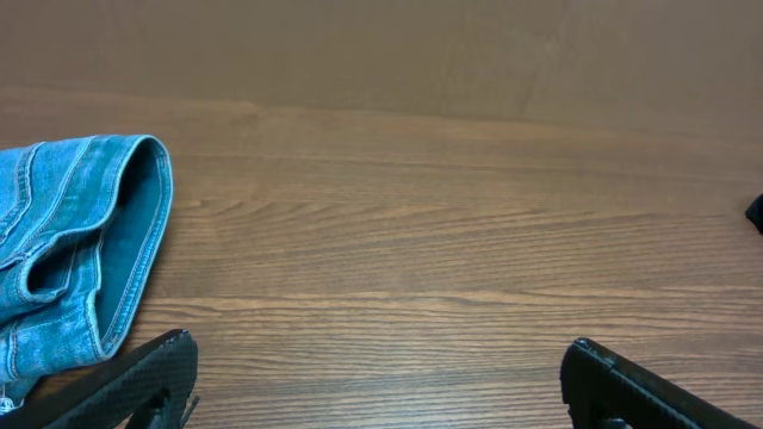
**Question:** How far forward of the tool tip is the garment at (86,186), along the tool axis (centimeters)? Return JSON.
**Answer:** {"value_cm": 16.9}

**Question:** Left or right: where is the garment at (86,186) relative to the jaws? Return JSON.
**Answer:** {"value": "left"}

